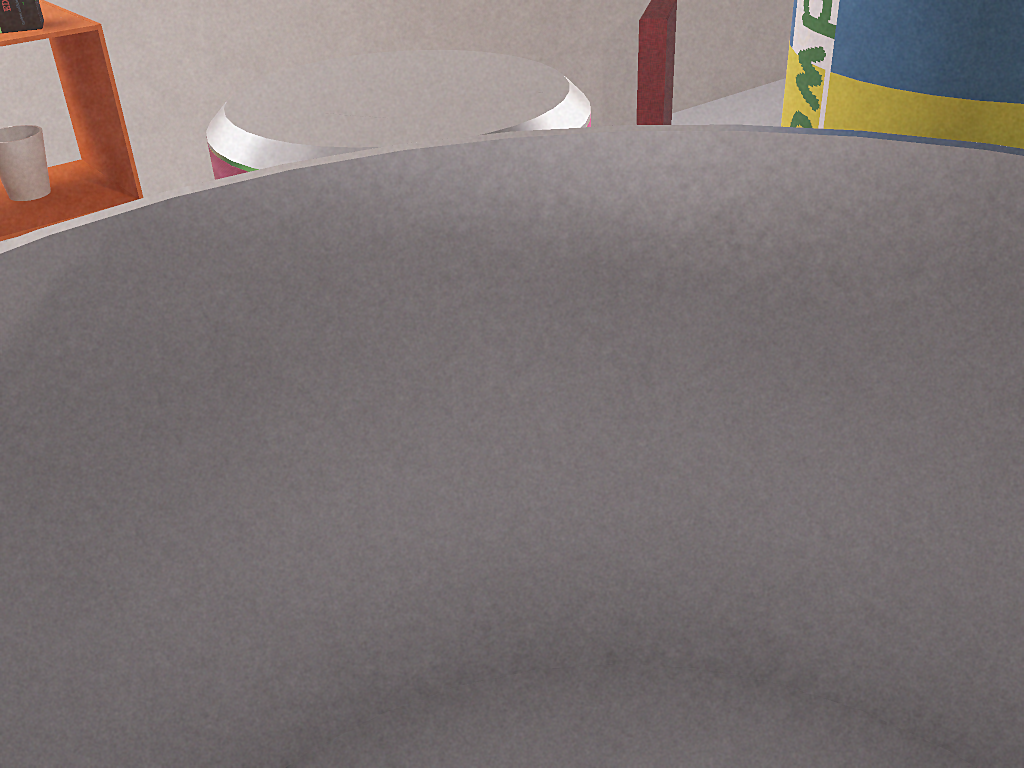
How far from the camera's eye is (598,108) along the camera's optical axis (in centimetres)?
339.2

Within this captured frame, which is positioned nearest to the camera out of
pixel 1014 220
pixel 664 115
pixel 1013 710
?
pixel 1014 220

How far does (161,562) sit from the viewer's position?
154mm

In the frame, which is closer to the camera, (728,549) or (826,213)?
(826,213)

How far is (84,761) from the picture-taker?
0.152 m

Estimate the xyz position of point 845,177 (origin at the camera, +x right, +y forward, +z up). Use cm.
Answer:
(4.9, 14.9, 3.1)

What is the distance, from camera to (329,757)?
0.190 metres

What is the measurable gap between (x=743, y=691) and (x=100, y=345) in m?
0.138

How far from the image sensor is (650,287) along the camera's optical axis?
0.164 m

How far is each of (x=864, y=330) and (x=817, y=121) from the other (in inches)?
1.66

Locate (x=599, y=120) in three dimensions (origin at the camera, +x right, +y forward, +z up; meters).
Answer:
(0.298, 3.416, 0.896)

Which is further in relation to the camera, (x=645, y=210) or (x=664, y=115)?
(x=664, y=115)

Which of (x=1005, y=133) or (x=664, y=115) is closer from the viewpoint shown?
(x=1005, y=133)

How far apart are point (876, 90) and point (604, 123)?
11.121 feet

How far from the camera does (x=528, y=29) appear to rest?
3077 mm

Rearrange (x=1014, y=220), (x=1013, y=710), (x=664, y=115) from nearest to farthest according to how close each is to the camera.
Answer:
1. (x=1014, y=220)
2. (x=1013, y=710)
3. (x=664, y=115)

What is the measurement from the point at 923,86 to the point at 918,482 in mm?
64

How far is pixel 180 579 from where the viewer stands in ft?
0.516

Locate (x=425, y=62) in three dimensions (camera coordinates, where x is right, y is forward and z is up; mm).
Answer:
(-18, 212, 68)

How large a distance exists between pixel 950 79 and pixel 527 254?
0.070 m

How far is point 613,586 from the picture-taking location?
197 millimetres

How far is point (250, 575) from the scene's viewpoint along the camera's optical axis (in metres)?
0.167

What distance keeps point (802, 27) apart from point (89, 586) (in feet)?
0.490
